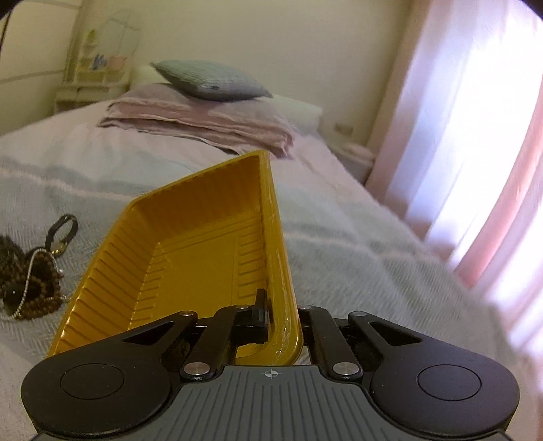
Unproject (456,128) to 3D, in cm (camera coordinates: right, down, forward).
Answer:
(102.9, -58.9, 103.9)

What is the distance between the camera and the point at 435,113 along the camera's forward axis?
3.996ft

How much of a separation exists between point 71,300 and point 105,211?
0.782ft

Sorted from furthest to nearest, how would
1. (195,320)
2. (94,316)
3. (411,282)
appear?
(411,282), (94,316), (195,320)

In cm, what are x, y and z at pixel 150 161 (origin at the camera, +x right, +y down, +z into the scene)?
(-29.8, -17.9, 55.7)

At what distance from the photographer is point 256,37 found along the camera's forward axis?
60.43 inches

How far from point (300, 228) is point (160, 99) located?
2.415 feet

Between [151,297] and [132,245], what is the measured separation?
6.8 centimetres

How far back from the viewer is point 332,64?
1.675 m

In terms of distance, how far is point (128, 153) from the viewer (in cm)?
58.9

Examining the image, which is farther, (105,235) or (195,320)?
(105,235)

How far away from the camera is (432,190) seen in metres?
1.219

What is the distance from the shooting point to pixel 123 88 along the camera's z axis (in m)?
1.516

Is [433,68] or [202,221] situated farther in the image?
[433,68]

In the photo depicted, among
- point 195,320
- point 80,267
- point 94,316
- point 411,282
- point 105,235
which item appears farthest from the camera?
point 411,282

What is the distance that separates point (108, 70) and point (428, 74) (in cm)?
243.5

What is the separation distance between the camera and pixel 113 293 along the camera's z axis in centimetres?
20.2

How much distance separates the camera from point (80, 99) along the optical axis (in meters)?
1.318

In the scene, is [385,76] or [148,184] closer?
[148,184]

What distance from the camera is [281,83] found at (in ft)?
5.740

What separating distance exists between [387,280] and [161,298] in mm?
352

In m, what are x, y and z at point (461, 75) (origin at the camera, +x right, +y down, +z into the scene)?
(1.132, -0.949, 0.966)

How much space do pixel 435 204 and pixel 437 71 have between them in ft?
3.089
